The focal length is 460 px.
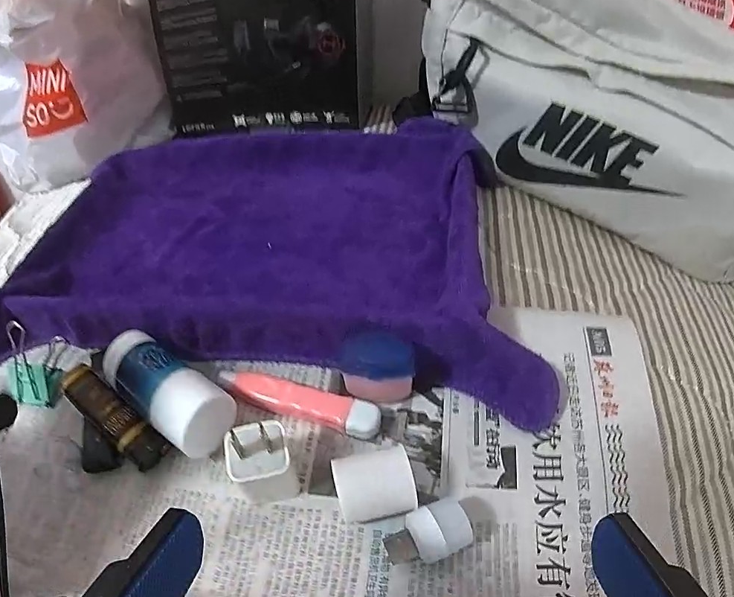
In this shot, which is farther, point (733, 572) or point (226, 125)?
point (226, 125)

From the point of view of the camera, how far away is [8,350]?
0.264 metres

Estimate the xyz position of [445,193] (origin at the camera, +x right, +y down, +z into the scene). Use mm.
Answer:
(58, -81, 338)

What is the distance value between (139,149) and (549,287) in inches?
15.19

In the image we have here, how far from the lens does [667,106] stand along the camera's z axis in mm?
244

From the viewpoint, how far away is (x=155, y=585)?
73mm

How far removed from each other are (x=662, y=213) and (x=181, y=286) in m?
0.338

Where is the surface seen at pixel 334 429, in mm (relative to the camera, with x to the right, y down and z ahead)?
(-16, 63, 214)

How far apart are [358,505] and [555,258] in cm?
22.4

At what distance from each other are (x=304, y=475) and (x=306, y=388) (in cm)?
4.3

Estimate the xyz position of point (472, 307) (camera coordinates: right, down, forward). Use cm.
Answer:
(5.0, 0.4, 21.2)

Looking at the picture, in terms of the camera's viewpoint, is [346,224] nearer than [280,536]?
No

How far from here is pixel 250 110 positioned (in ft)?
1.475

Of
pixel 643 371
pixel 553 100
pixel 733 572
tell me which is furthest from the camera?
pixel 553 100

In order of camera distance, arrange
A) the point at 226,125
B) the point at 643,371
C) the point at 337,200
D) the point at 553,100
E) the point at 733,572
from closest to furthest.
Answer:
the point at 733,572, the point at 643,371, the point at 553,100, the point at 337,200, the point at 226,125

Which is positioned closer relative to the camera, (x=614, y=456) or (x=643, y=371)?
(x=614, y=456)

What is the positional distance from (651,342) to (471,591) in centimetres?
19.1

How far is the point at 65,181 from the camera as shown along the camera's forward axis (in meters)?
0.443

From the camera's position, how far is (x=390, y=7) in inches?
17.05

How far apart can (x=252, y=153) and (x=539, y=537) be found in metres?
0.361

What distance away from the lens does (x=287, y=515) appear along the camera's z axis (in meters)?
0.185

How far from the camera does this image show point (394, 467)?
17.0 cm

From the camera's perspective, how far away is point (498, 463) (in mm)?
197
